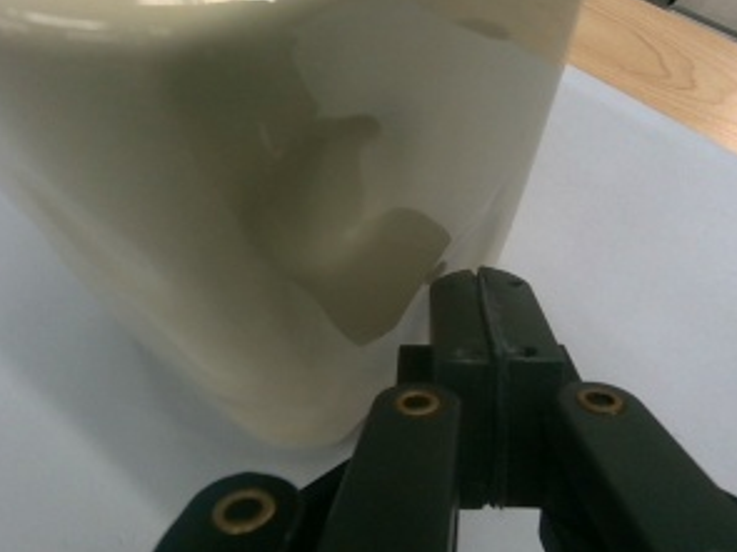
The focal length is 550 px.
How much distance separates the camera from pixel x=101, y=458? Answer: 127 mm
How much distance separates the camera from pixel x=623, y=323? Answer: 141 mm
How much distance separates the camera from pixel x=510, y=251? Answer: 153 mm
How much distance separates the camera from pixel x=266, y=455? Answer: 106 mm
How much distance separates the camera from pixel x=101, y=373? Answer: 138 mm
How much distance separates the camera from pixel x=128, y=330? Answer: 141 mm
